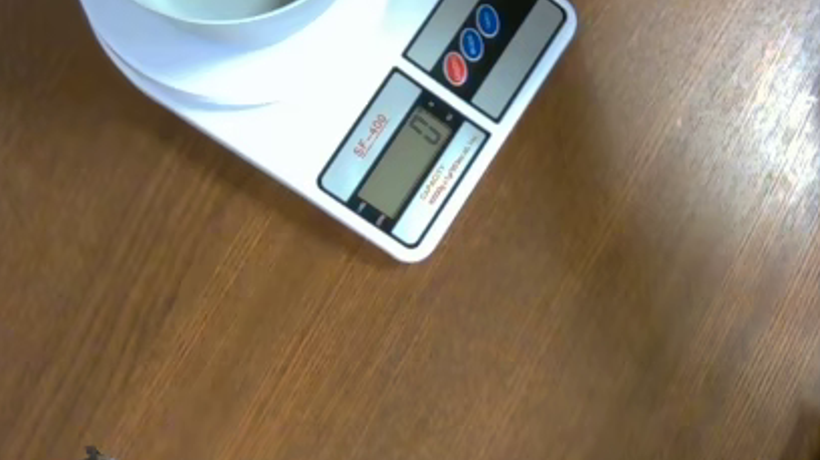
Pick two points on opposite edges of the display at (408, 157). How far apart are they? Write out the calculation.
Real span ≈ 5.2 cm
Edge pixels: (375, 208), (435, 117)
Apparent span = √((435 − 375)² + (208 − 117)²) = 109 px
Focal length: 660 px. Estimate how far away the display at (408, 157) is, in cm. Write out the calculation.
Depth = focal length × real span / apparent span = 660 × 5.2 / 109 = 31.5 cm
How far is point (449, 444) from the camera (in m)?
0.31
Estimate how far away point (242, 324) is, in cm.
31.3
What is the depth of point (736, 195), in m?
0.33
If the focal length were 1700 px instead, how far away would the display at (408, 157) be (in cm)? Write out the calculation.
Depth = focal length × real span / apparent span = 1700 × 5.2 / 109 = 81.1 cm
